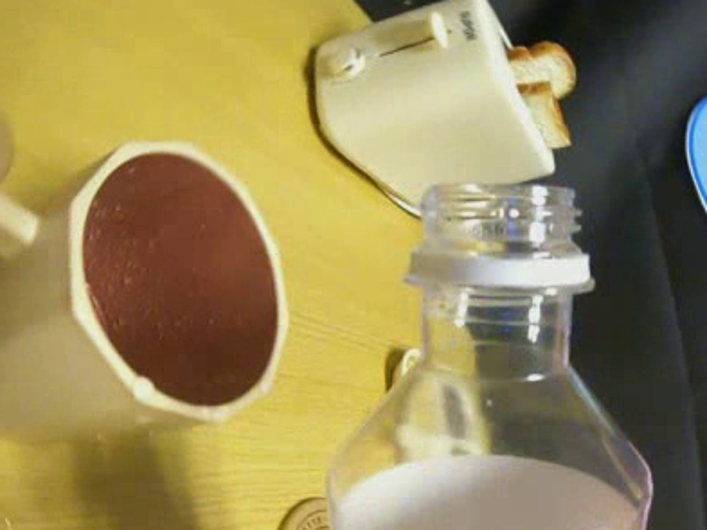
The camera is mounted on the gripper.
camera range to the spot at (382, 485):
91 mm.
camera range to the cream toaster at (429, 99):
423 mm.
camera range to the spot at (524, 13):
839 mm.
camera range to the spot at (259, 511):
271 mm.
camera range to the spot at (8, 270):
132 mm.
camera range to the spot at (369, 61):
447 mm.
